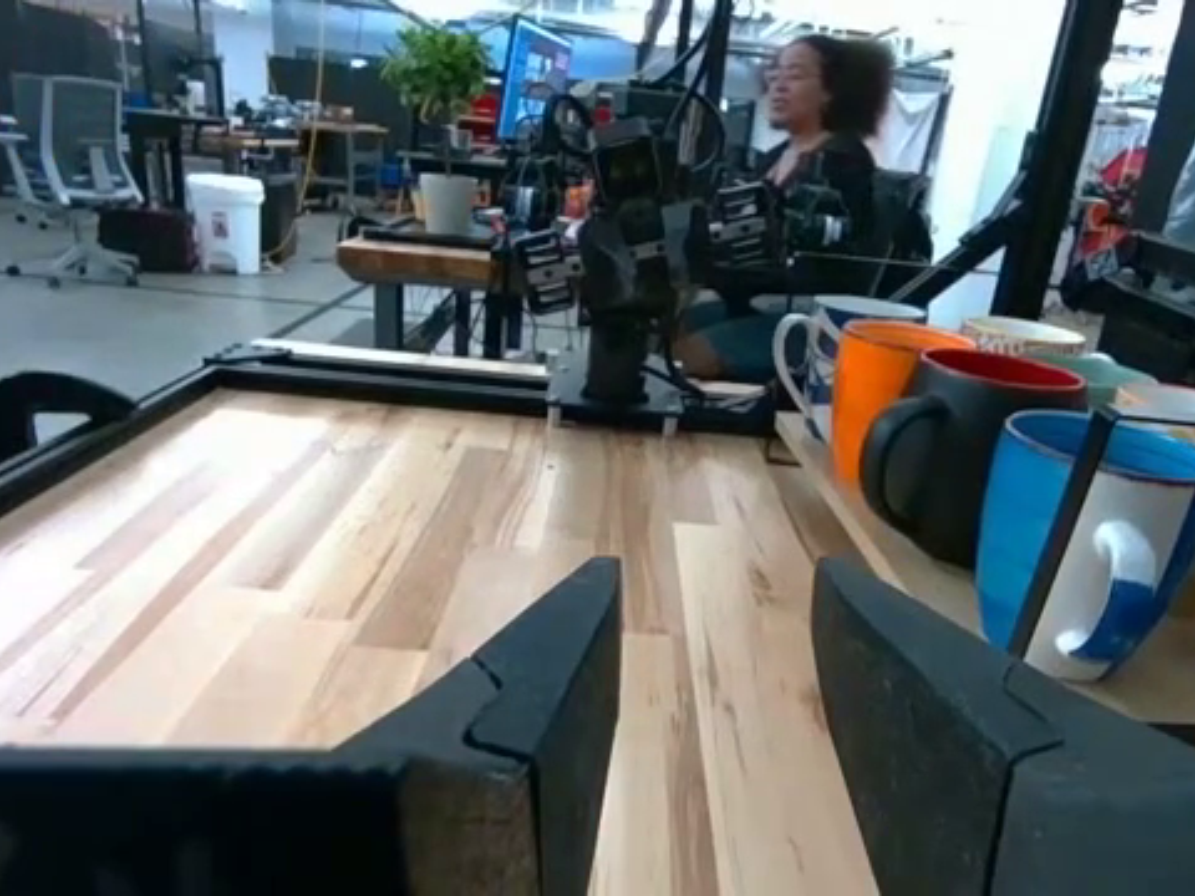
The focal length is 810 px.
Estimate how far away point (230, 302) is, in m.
4.201
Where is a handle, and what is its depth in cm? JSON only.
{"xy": [1134, 608], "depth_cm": 32.1}
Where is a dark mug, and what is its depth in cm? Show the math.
Pixel: (934, 431)
Edge pixels: (898, 529), (1017, 360)
Apparent size = √((1017 - 898)² + (529 - 360)²) = 207 px
True size ≈ 11.8 cm
Distance = focal length · true size / apparent size = 810 · 11.8 / 207 = 46.2 cm
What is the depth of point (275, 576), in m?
0.452
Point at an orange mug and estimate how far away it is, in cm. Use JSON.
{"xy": [880, 347], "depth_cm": 49.5}
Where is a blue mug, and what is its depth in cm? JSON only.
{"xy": [1138, 533], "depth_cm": 31.4}
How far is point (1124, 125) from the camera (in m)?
4.287
